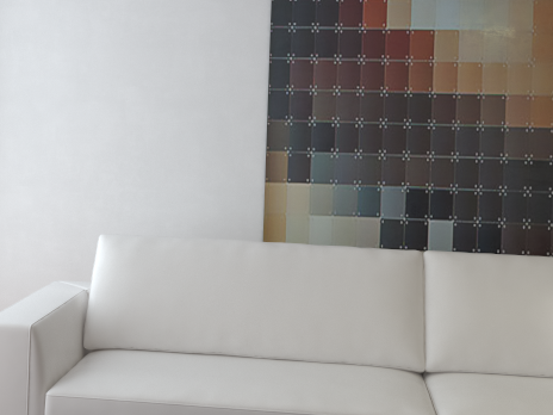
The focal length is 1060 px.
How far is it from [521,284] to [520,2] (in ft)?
4.54

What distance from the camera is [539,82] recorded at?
4.82 metres

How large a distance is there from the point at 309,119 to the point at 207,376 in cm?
154

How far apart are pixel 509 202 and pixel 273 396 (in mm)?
1769

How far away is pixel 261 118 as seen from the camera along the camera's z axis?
4908 millimetres

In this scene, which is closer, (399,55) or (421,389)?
(421,389)

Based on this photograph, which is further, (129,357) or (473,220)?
(473,220)

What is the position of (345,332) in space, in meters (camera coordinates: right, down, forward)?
(0.25, 0.46, 4.07)

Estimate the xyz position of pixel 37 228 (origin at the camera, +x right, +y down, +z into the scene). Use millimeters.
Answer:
(-1142, 102, 5008)

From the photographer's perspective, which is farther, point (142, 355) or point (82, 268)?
point (82, 268)

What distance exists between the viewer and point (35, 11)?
16.2 feet

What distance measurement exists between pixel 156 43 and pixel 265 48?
0.51 metres

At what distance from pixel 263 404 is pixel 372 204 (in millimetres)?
1569

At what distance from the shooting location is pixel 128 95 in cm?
493

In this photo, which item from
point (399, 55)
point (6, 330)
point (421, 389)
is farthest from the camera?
point (399, 55)

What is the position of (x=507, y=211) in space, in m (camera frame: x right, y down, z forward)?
(1.03, 0.01, 4.87)

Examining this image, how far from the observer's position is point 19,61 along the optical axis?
16.2 feet

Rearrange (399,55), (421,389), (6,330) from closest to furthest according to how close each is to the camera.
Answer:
(6,330) < (421,389) < (399,55)

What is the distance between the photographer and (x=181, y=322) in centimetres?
410

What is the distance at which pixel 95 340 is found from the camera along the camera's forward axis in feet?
13.5

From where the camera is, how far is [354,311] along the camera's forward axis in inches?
161

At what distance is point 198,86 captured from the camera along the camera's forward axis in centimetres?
491

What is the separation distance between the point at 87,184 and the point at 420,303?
1.73 m
